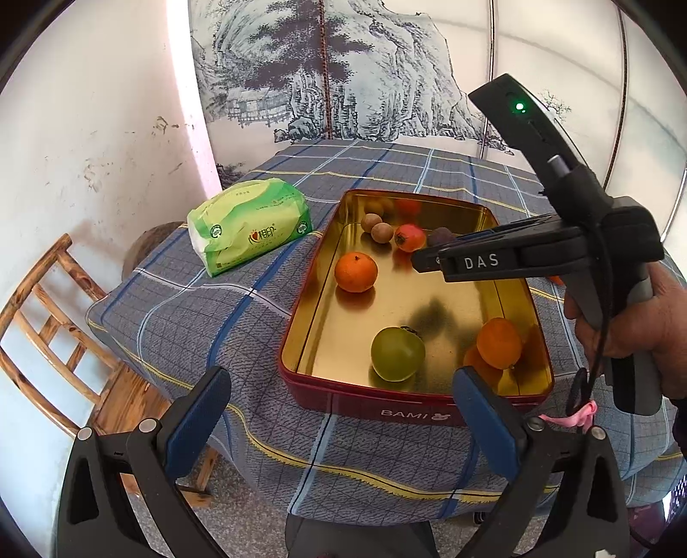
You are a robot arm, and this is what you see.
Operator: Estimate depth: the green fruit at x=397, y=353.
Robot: about 16.5 cm
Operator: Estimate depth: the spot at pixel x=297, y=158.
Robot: about 55.3 cm
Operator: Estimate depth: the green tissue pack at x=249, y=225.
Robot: about 26.0 cm
